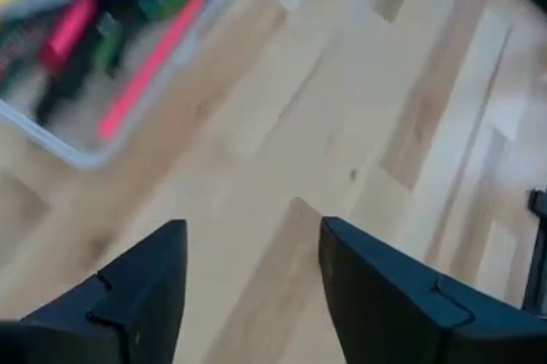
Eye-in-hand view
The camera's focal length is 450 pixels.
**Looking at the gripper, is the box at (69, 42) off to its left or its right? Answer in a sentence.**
Relative to my fingers, the box at (69, 42) is on my left.

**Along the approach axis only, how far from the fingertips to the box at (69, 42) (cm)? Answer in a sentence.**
The approach depth from the fingertips to the box at (69, 42) is about 20.6 cm.

